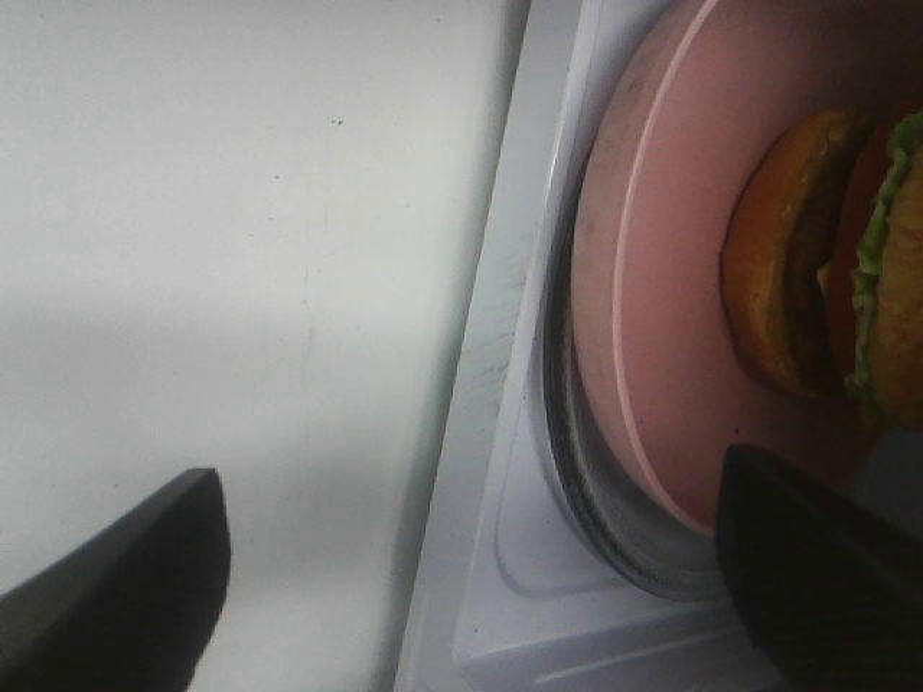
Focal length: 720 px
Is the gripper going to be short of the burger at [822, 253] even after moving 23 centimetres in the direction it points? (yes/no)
no
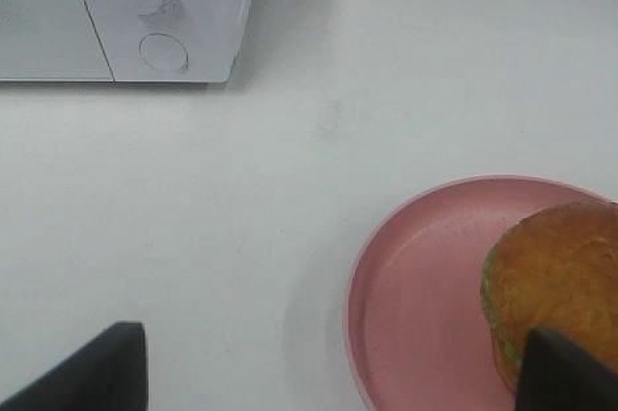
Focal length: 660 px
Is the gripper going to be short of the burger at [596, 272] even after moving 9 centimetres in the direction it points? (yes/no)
yes
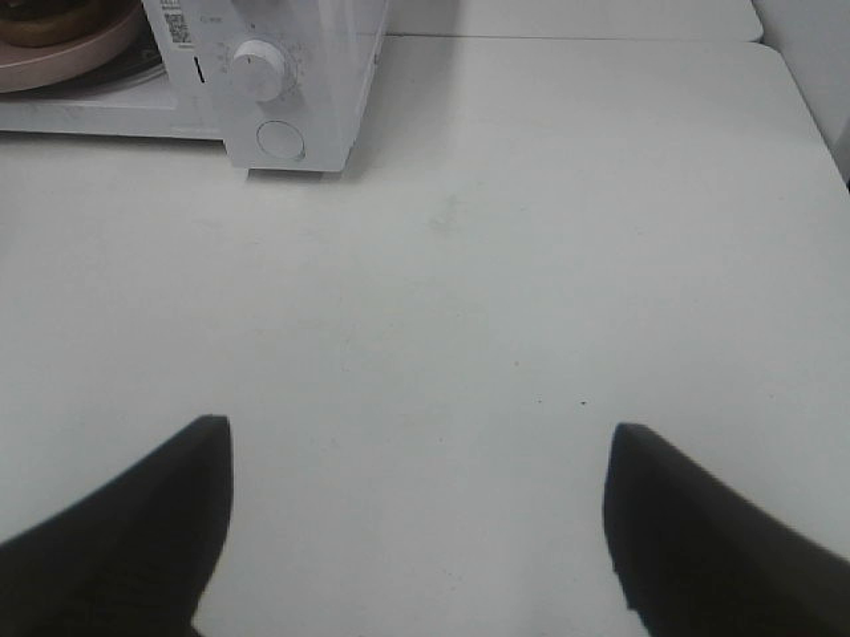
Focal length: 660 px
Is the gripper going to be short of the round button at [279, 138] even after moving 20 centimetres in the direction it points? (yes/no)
yes
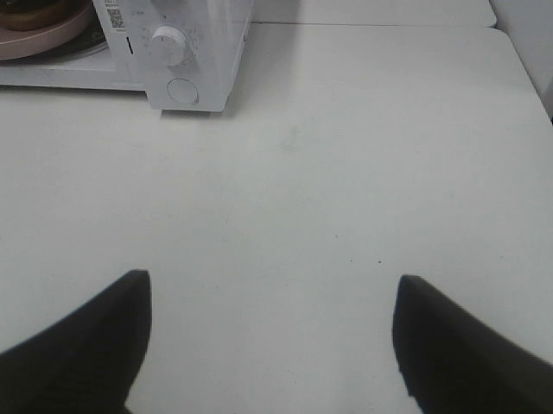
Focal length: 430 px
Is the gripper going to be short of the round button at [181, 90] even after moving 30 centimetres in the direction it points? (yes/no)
yes
